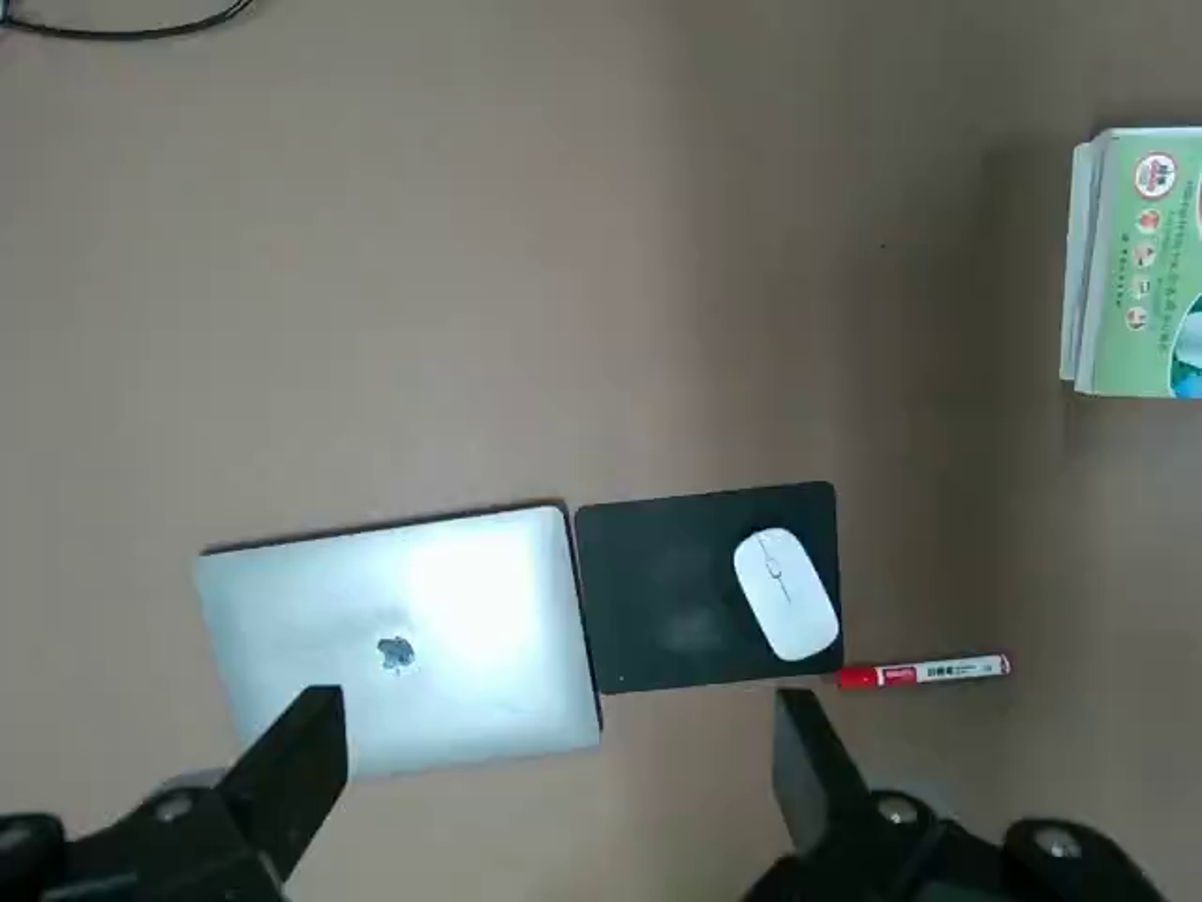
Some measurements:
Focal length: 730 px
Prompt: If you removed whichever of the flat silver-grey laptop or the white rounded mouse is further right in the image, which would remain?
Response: the flat silver-grey laptop

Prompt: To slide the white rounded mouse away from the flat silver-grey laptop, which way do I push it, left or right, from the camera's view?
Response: right

